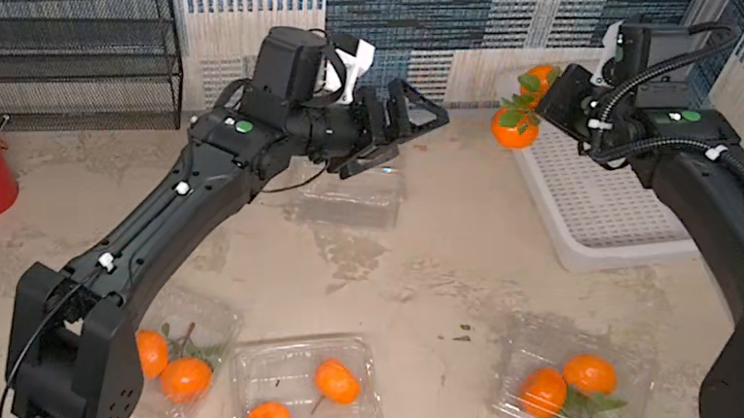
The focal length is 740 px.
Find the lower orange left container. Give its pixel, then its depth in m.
(185, 380), 0.877 m
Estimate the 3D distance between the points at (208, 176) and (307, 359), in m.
0.379
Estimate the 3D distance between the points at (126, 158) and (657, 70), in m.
0.781
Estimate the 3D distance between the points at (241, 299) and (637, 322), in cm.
53.6
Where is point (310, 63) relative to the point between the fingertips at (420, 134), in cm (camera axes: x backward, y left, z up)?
13.1, 13.0, 5.8
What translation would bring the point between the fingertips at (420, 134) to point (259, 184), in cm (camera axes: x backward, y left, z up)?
15.3, 17.9, -5.7
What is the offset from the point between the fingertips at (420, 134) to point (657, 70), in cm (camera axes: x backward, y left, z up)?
15.2, -18.8, 4.8
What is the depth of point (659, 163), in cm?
64.1
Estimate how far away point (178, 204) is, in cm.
60.9
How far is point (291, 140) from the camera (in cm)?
69.5
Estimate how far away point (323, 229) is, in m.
1.083
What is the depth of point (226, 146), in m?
0.657
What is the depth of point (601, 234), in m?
1.070
